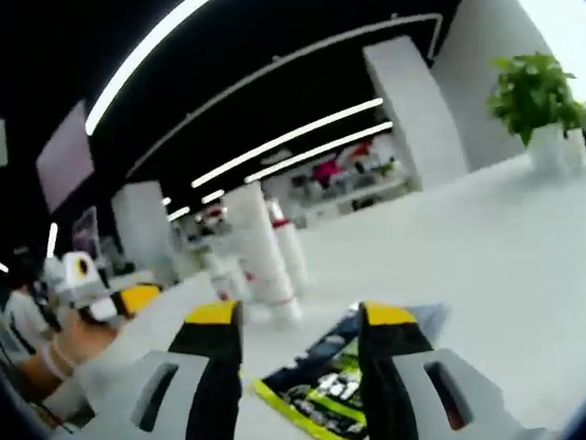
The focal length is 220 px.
Q1. What's the as-the-crow-flies distance from pixel column 201, row 259 to pixel column 466, row 87?
(1) 34.3 feet
(2) 16.2 feet
(3) 7.7 feet
(4) 3.7 feet
A1. 2

Q2. What is the distance between pixel column 443, row 141 and pixel column 364, row 272, measured point to point?
(1) 5.9 feet
(2) 9.0 feet
A2. 2

Q3. i need the depth for pixel column 466, row 87
(1) 3.9 feet
(2) 6.6 feet
A3. 2

Q4. What distance separates pixel column 443, row 141 from the camera?
(1) 3.4 feet
(2) 7.3 feet
(3) 1.6 feet
A4. 2

Q5. is pixel column 201, row 259 closer than 5 feet to the camera
(1) No
(2) Yes
A5. 1

Q6. Pixel column 456, row 173 — depth?
(1) 13.2 feet
(2) 43.3 feet
(3) 23.9 feet
(4) 7.3 feet
A6. 4

Q7. Compute the norm of the vector from pixel column 456, row 173 to pixel column 173, row 234.
(1) 16.1 feet
(2) 8.5 feet
A7. 1

